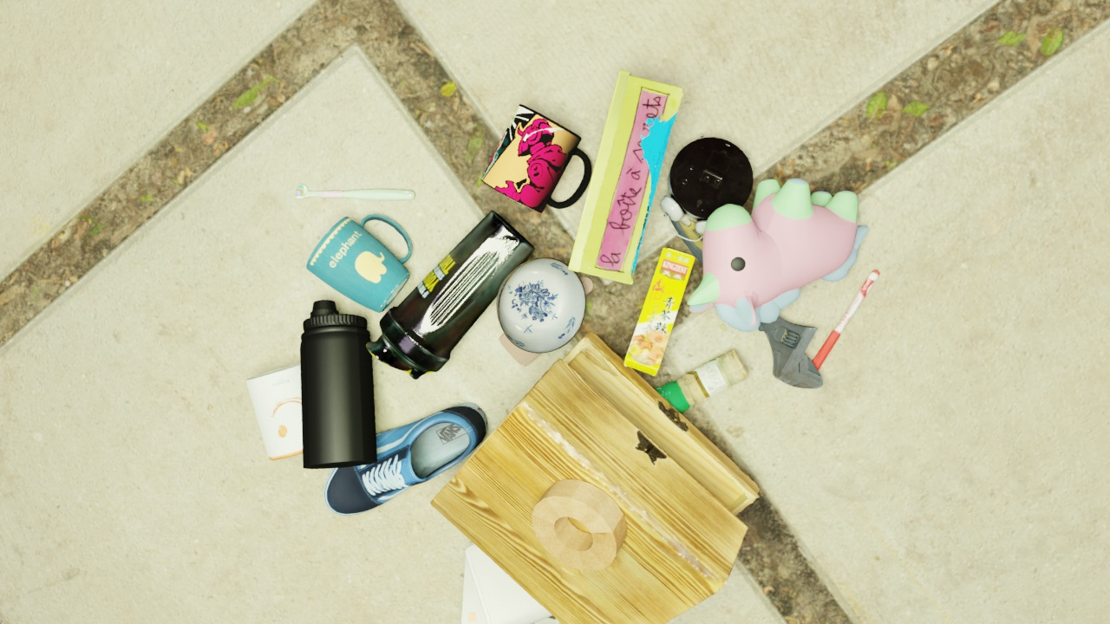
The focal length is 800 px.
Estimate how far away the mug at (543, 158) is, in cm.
93.2
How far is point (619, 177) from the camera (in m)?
0.857
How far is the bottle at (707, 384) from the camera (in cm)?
95.3
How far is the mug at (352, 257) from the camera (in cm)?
97.4
